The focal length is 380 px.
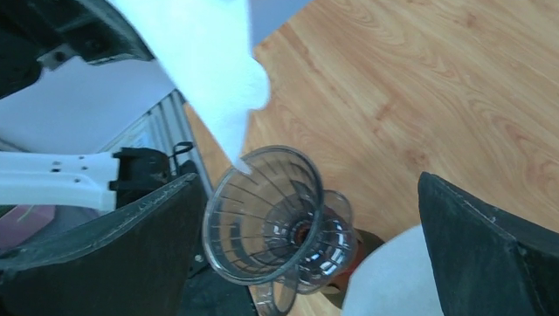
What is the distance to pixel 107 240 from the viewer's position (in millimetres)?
87

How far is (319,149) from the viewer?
1.776 feet

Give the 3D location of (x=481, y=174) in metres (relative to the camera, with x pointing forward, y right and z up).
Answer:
(0.406, 0.229, -0.019)

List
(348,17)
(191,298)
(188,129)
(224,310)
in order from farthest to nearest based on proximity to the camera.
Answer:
(188,129) → (348,17) → (191,298) → (224,310)

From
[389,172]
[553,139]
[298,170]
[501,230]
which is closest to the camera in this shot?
[501,230]

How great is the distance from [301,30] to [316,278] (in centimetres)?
51.0

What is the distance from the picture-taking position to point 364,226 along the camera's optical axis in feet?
1.49

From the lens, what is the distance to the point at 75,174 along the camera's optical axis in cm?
47.4

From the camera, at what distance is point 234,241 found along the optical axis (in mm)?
309

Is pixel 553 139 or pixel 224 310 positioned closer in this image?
pixel 553 139

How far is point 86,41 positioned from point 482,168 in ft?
1.30

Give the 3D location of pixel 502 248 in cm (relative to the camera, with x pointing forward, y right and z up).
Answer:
(7.9, 4.9, -2.0)

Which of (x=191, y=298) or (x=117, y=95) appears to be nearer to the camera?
(x=191, y=298)

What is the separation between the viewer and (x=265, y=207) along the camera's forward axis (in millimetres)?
331

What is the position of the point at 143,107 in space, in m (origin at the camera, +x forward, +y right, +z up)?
(0.811, -0.284, 0.107)

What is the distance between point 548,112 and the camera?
1.297ft

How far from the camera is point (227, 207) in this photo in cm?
31.5

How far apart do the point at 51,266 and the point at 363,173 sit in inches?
17.49

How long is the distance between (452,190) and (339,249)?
19.4 cm

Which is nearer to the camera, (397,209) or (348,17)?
(397,209)

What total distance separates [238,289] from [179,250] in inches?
15.90

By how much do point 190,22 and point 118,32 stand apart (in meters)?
0.06

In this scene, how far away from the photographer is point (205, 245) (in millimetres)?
295
